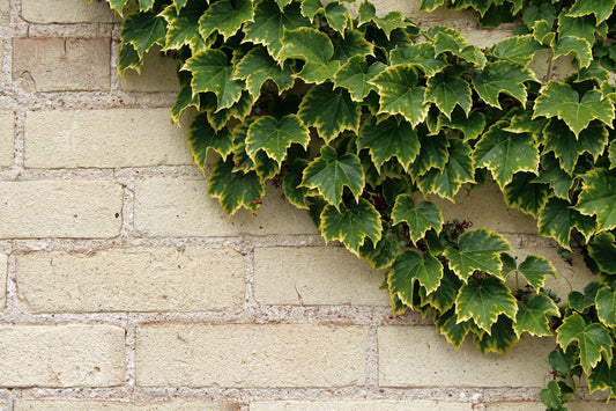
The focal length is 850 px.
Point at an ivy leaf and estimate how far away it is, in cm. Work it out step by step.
Pixel: (572, 105)
Edge pixels: (537, 98), (613, 115)
Size in pixels = sqrt((613 - 537)**2 + (115 - 98)**2) = 78 px
Physical size ~ 6.8 cm
Depth = focal length * physical size / size in pixels = 850 * 6.8 / 78 = 74.1 cm
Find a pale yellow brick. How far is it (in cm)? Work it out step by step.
Pixel: (251, 354)
Edge pixels: (135, 354), (364, 354)
Size in pixels = 364 - 135 = 229 px
Physical size ~ 21.8 cm
Depth = focal length * physical size / size in pixels = 850 * 21.8 / 229 = 80.9 cm
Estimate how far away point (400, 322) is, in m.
0.808
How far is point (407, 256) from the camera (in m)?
0.789
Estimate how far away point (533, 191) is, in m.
0.783
